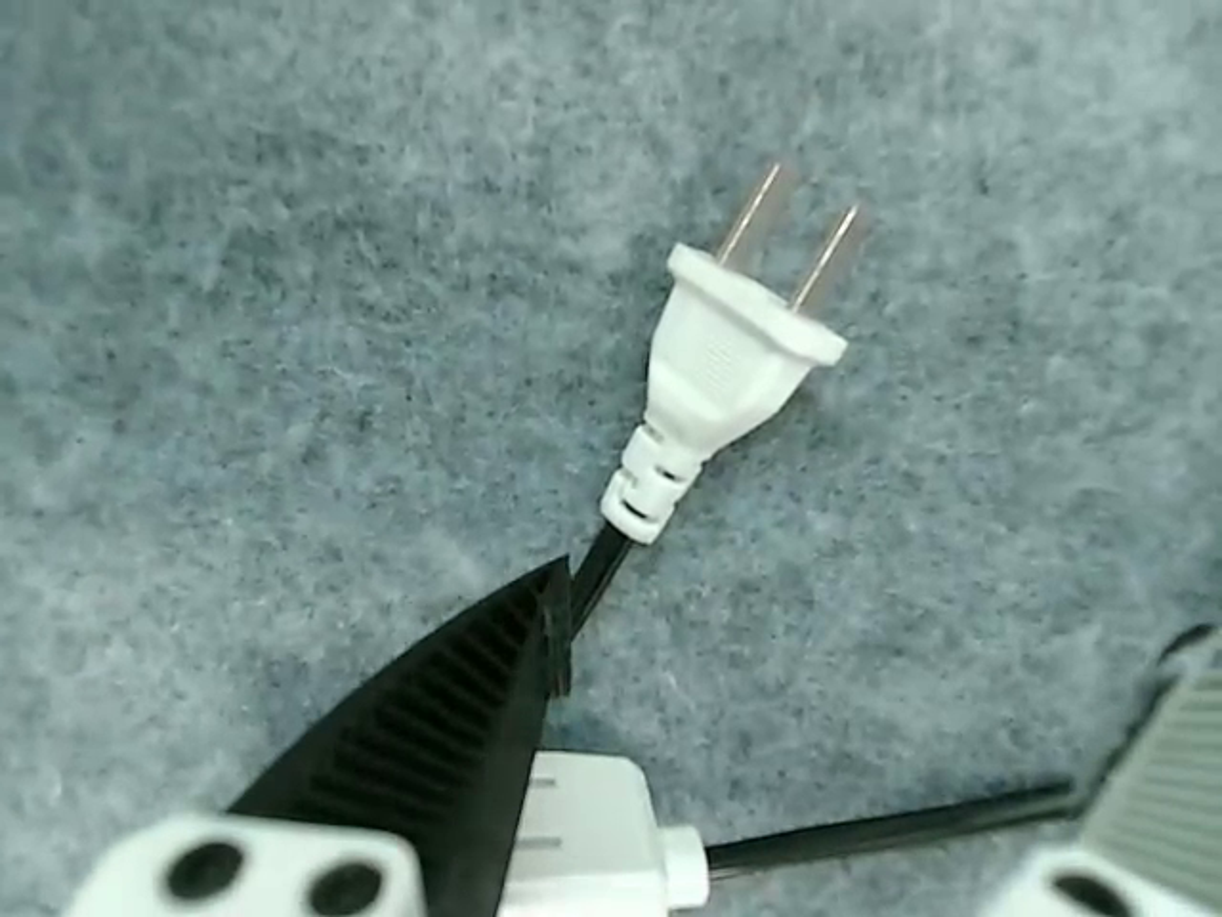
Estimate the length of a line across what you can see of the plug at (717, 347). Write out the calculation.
True size ≈ 2.1 cm
Endpoints: (669, 298), (778, 410)
Size in pixels = √((778 - 669)² + (410 - 298)²) = 156 px
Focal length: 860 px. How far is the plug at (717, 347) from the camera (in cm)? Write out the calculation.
Distance from the camera = focal length · true size / size in pixels = 860 · 2.1 / 156 = 11.6 cm
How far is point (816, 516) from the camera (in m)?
0.128
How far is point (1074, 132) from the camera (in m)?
0.115
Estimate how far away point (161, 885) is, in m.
0.069
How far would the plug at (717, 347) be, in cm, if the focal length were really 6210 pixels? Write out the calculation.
Distance from the camera = focal length · true size / size in pixels = 6210 · 2.1 / 156 = 83.6 cm
